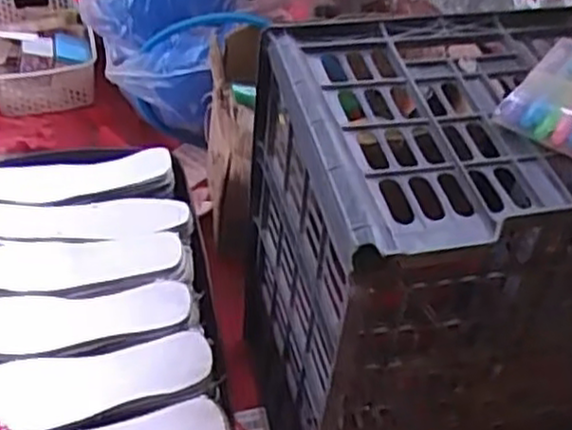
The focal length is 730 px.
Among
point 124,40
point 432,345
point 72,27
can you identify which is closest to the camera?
point 432,345

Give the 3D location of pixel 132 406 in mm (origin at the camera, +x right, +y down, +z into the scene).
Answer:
(-142, 177, 678)

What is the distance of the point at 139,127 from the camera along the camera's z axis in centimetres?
130.9

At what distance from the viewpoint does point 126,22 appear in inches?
44.41

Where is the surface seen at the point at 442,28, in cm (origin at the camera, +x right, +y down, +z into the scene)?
(14.2, -16.8, 65.1)

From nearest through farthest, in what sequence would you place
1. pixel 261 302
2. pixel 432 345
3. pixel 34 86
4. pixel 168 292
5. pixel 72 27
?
pixel 432 345, pixel 168 292, pixel 261 302, pixel 34 86, pixel 72 27

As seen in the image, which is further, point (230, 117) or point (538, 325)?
point (230, 117)

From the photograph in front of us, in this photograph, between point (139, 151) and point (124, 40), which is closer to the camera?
point (139, 151)

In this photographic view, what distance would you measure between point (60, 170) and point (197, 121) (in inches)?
11.99

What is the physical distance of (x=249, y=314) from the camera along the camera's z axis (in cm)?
89.6

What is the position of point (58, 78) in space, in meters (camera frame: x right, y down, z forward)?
(-0.400, -0.240, 1.266)

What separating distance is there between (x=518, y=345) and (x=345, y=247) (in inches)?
9.06

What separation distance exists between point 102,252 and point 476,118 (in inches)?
17.52

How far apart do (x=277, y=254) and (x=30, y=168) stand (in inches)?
14.70

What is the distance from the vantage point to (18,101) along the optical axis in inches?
51.92

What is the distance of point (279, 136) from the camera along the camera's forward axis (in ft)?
2.219

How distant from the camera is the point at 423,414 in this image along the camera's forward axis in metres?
0.668

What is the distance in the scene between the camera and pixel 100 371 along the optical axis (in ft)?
2.303

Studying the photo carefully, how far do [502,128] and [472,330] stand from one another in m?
0.162

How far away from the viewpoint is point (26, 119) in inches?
51.93

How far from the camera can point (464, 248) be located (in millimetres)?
471

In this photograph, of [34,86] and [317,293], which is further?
[34,86]

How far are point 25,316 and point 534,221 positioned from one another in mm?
515
